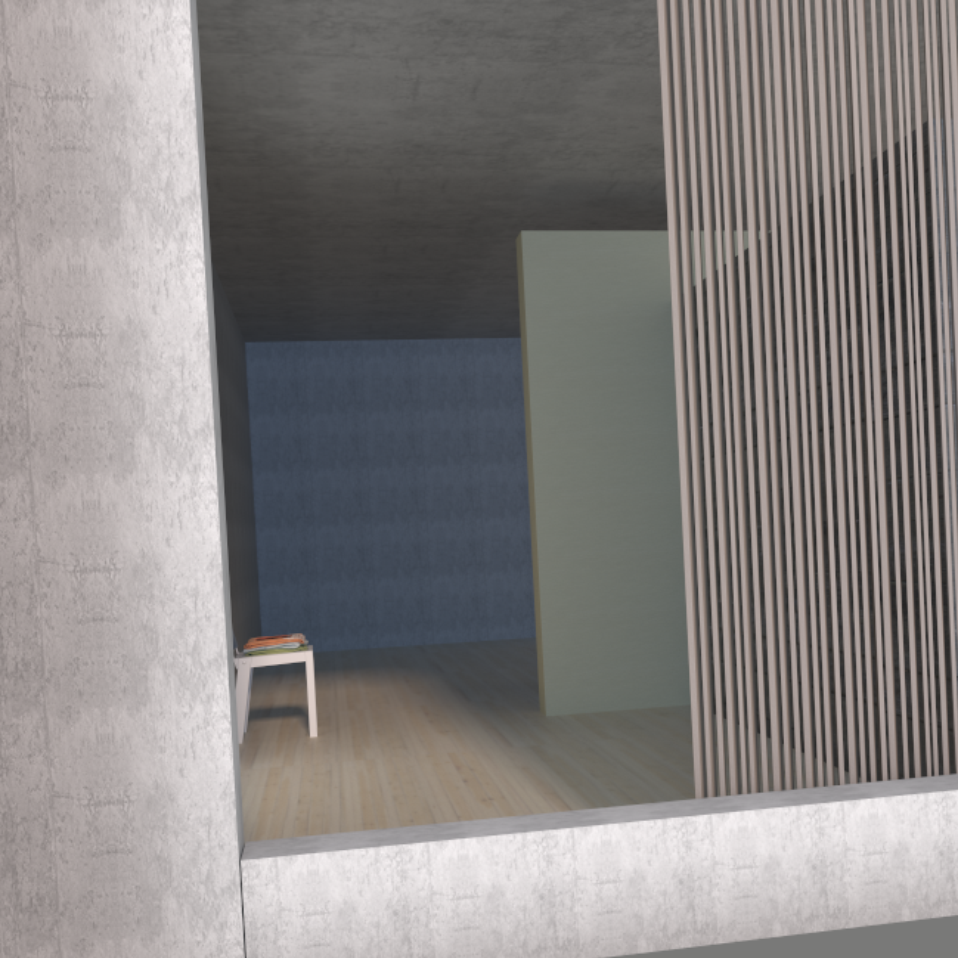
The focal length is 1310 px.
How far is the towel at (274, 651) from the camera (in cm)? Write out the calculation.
Opposite edges: (241, 654), (307, 647)
True size ≈ 33.2 cm
Apparent size = √((307 − 241)² + (654 − 647)²) = 66 px
Depth = focal length × true size / apparent size = 1310 × 33.2 / 66 = 659.0 cm
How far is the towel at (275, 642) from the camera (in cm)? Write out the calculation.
Opposite edges: (245, 645), (306, 639)
True size ≈ 31.0 cm
Apparent size = √((306 − 245)² + (645 − 639)²) = 61 px
Depth = focal length × true size / apparent size = 1310 × 31.0 / 61 = 665.7 cm
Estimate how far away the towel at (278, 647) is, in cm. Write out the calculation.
Opposite edges: (243, 650), (306, 644)
True size ≈ 32.0 cm
Apparent size = √((306 − 243)² + (650 − 644)²) = 63 px
Depth = focal length × true size / apparent size = 1310 × 32.0 / 63 = 665.4 cm
